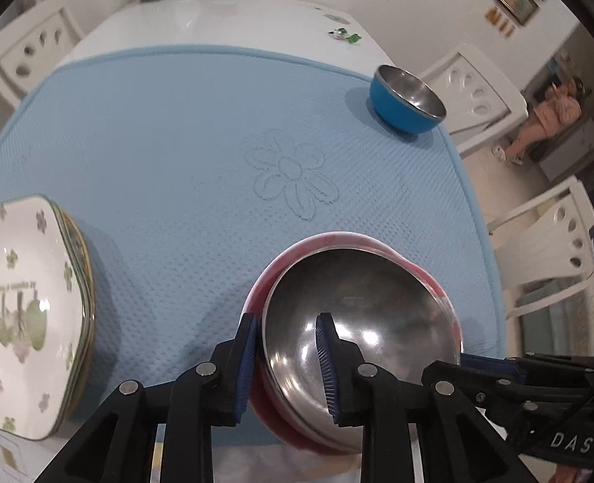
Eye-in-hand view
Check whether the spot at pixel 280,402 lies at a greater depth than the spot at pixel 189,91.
No

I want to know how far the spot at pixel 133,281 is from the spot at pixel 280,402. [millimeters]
Approx. 141 millimeters

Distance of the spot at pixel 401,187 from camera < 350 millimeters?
Yes

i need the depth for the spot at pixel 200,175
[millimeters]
Approx. 217 millimeters

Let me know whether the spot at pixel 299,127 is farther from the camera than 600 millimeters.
No

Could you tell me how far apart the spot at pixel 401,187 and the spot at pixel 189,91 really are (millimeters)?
Approx. 279 millimeters

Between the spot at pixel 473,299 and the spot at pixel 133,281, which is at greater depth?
The spot at pixel 473,299

